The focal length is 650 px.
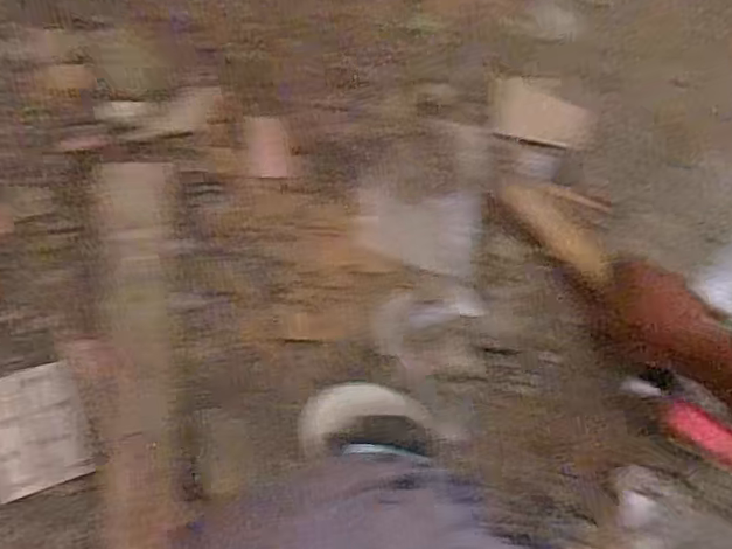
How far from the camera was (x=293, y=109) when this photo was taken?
2.110ft

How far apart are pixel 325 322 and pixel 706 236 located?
0.402 meters

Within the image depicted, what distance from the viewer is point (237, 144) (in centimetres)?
62.0

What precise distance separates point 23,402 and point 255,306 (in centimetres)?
21.0

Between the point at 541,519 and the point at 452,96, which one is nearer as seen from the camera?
the point at 541,519

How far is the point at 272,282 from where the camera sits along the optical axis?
0.614 meters

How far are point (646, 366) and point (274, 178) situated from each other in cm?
40.5

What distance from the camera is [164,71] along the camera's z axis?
2.004 feet

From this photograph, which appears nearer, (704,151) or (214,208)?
(214,208)

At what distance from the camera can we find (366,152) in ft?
2.140

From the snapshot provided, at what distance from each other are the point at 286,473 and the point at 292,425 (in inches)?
1.72

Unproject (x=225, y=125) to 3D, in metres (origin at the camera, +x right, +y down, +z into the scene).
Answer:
(-0.130, -0.136, 0.620)

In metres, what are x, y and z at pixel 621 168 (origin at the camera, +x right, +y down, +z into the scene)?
(0.268, -0.109, 0.705)

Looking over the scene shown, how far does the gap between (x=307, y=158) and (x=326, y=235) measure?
0.249 ft

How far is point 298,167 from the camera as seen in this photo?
63.3cm

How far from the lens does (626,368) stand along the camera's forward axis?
2.123ft

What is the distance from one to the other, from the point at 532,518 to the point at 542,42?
0.493 metres

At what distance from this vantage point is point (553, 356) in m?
0.654

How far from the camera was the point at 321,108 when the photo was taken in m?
0.651

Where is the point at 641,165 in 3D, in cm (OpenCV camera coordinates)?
(28.9, -11.2, 70.5)
